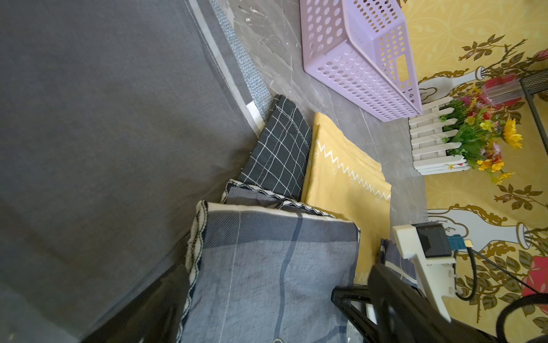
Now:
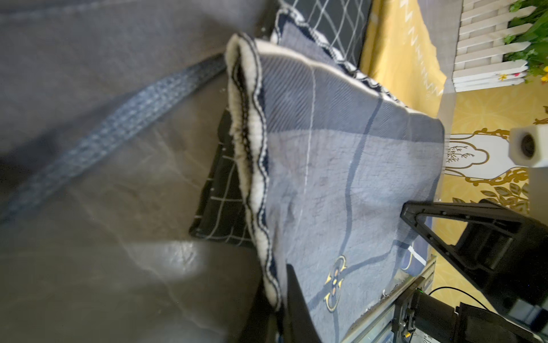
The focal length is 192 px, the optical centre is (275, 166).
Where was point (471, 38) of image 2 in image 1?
[419, 137]
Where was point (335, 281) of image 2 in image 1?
out of view
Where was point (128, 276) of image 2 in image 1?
out of view
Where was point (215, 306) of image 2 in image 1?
out of view
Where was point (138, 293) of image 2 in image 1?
out of view
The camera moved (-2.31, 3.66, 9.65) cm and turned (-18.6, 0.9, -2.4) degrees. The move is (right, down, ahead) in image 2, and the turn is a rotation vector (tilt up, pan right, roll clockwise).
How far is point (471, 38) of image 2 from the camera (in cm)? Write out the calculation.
Same point in image 1: (419, 137)
Lens distortion: small, but non-square pixels can throw off triangulation
Depth by eye ≈ 48.2 cm
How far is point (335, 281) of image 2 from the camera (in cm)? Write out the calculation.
Same point in image 1: out of view, so can't triangulate
Depth by eye ≈ 14.5 cm
